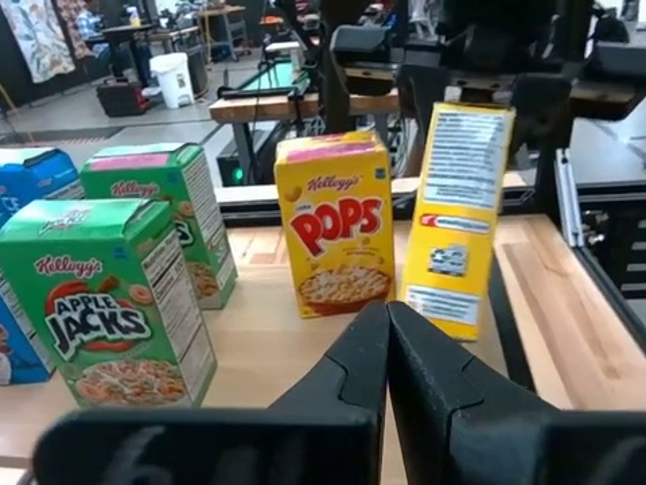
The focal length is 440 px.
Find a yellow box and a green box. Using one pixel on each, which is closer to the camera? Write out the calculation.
Yellow box: pixel (334, 166), depth ~ 25.0 cm
Green box: pixel (88, 253), depth ~ 18.4 cm
Comparison: 18.4 < 25.0
Closer: green box
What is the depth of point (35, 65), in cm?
455.7
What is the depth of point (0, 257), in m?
0.189
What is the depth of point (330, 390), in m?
0.062
